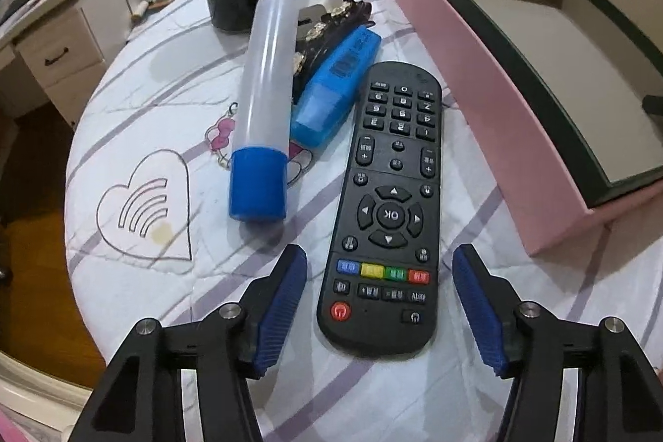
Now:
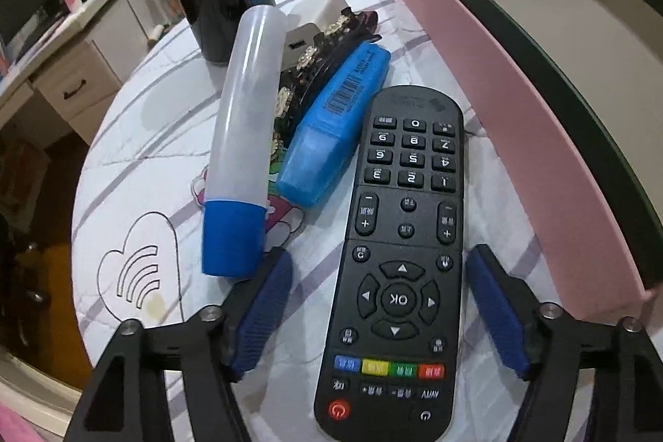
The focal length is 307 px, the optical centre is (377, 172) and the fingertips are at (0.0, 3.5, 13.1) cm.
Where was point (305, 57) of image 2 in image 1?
[314, 31]
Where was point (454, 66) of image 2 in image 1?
[435, 55]
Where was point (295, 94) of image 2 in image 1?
[307, 58]
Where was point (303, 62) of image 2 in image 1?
[313, 35]
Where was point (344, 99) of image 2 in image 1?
[346, 67]
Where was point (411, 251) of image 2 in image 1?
[401, 179]
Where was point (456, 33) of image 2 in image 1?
[440, 28]
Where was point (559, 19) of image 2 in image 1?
[534, 27]
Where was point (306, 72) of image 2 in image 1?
[316, 42]
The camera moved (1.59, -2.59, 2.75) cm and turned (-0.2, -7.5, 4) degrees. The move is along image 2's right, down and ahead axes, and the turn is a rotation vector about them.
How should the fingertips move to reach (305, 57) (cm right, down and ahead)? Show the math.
Same point in image 1: (314, 31)
Lens distortion: large, but it has little effect on this depth
Without the rotation = (314, 31) rotated by (0.2, 7.5, -4) degrees = (345, 36)
Parallax in x = 345 - 305 = 40 px
Pixels from centre = 345 - 377 = -32 px
Depth = (focal length × move right - pixels from centre × move ahead) / parallax = (307 × 1.59 - (-32) × 2.75) / 40 = (488.13 - (-88)) / 40 = 576.13 / 40 = 14.4 cm
Right of the camera ≈ -3.6 cm
Down from the camera ≈ -5.8 cm
Offset = (right, down, depth) - fingertips = (-3.6, -5.8, 14.4) - (0.0, 3.5, 13.1) = (-3.6, -9.3, 1.3) cm
Between the fingers? no
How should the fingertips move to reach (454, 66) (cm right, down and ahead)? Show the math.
Same point in image 1: (435, 55)
Lens distortion: too large to triangulate
Depth by eye ≈ 16.5 cm
Right of the camera ≈ 4.4 cm
Down from the camera ≈ -6.1 cm
Offset = (right, down, depth) - fingertips = (4.4, -6.1, 16.5) - (0.0, 3.5, 13.1) = (4.4, -9.6, 3.4) cm
Between the fingers? no
